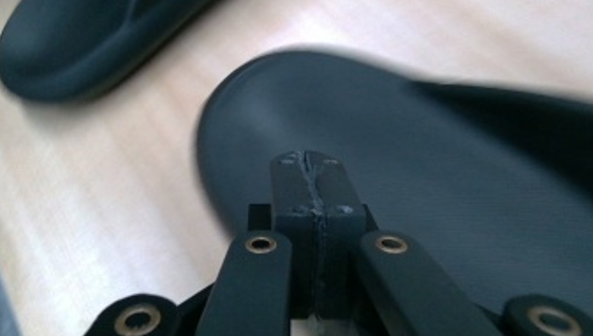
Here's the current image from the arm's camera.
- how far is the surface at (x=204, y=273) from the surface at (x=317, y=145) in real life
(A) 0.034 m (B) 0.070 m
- B
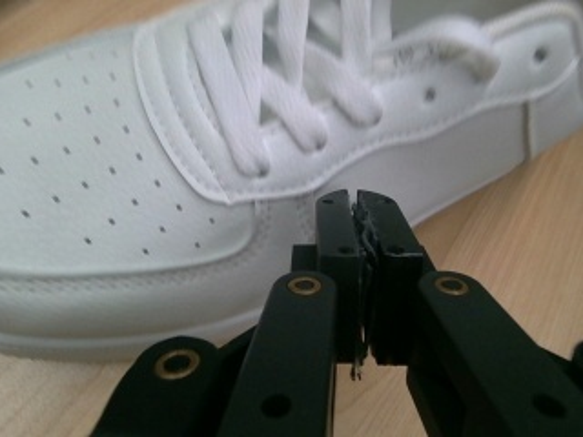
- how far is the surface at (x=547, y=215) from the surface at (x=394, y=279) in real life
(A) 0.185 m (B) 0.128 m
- A
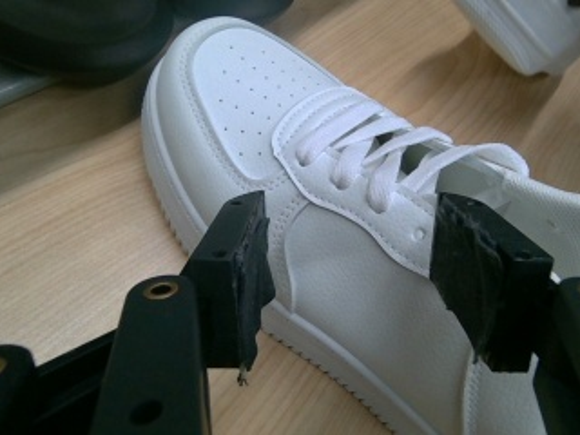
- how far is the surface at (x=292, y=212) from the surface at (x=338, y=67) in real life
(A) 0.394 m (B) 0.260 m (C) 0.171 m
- C
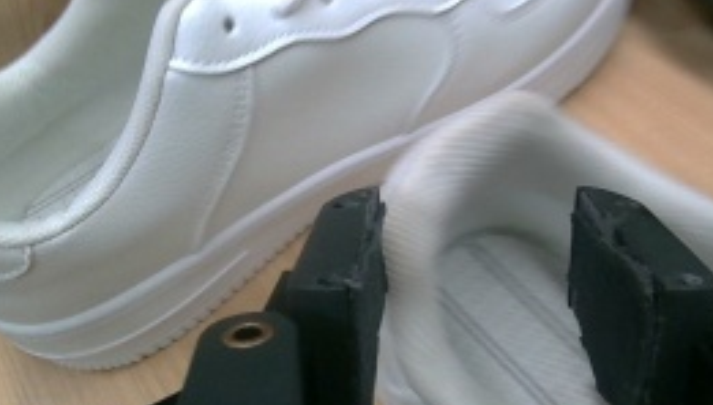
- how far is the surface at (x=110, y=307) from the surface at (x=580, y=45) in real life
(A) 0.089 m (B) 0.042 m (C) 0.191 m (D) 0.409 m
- C
